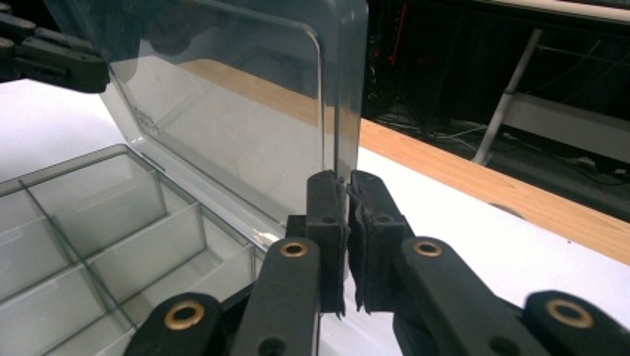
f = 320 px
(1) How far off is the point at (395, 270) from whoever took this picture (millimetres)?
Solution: The depth is 69 mm.
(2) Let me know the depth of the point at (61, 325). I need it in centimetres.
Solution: Approximately 15.8 cm.
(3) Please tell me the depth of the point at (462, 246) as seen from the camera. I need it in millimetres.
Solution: About 238 mm.
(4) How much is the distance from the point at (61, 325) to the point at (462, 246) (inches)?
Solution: Around 9.8 in.
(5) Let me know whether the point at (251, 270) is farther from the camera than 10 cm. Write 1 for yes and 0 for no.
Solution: 1
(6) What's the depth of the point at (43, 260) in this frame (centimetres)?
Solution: 18.5 cm, roughly.
